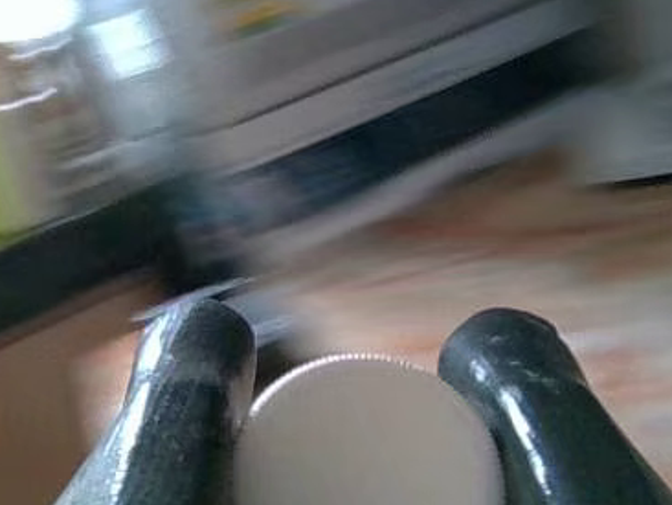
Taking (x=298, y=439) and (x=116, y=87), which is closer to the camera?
(x=298, y=439)

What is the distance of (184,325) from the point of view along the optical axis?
0.295ft

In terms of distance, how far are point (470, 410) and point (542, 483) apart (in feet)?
0.041

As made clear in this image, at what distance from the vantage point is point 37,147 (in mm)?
936

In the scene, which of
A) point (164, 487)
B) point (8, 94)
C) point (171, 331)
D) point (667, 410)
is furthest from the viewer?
point (8, 94)

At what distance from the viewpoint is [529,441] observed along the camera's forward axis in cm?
7.4

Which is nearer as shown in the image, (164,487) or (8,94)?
(164,487)

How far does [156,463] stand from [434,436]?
29mm

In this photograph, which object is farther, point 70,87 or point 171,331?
point 70,87

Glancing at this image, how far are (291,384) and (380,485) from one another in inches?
0.58

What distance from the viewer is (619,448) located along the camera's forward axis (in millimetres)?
72

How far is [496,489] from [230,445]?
0.027 m

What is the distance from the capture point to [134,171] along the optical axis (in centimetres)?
96.9

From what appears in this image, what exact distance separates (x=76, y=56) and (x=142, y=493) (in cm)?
99.3

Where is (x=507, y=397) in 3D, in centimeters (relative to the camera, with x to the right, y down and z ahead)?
(1.8, 1.6, 8.1)

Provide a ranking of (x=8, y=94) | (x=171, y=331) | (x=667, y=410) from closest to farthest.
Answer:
1. (x=171, y=331)
2. (x=667, y=410)
3. (x=8, y=94)

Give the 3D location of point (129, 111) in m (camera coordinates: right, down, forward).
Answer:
(-0.267, -0.182, 0.964)

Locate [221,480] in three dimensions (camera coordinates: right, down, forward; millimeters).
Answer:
(-11, 22, 69)

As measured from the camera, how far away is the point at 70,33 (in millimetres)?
964

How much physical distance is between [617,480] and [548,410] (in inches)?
0.44

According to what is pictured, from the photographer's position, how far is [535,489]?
0.069 m

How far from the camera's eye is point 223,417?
0.248ft

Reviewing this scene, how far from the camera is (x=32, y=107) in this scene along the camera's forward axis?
0.917m
